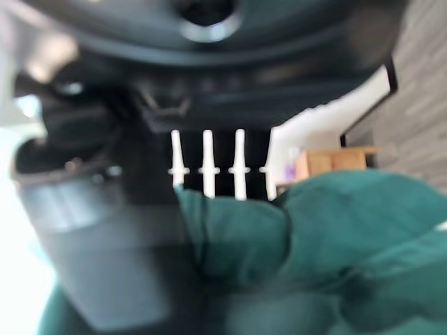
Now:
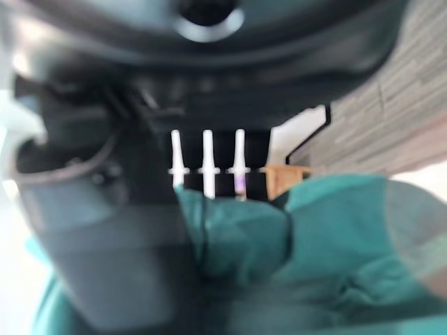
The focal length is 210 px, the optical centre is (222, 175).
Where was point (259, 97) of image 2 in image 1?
on the gripper
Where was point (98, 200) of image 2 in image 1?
moved
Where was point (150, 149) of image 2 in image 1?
on the gripper
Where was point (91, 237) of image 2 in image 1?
moved
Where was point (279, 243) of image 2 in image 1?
moved
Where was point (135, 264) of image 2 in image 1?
moved
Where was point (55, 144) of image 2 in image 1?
on the gripper
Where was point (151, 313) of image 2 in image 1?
moved
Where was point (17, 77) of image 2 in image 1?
on the gripper
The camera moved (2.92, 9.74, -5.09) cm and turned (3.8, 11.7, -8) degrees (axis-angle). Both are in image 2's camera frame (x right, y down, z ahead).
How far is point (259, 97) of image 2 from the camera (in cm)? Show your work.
Match in image 1: it moves with the camera, so can't triangulate
Estimated depth ≈ 6.9 cm
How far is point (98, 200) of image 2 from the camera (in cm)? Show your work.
Match in image 1: it moved, so can't triangulate
Estimated depth ≈ 6.0 cm
